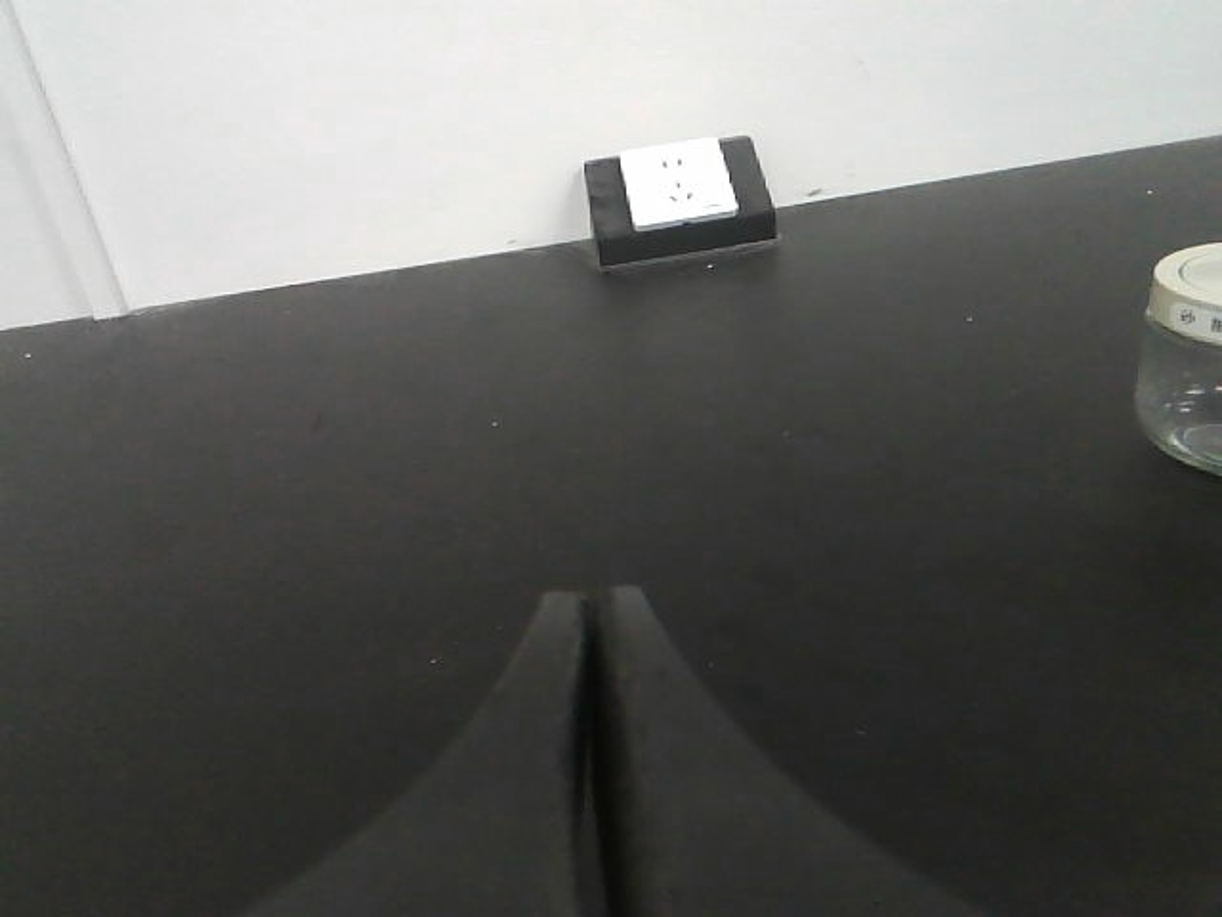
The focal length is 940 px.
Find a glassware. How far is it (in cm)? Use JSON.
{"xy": [1188, 363], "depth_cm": 38.0}
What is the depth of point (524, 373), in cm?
59.5
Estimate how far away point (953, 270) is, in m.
0.65
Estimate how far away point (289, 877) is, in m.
0.28
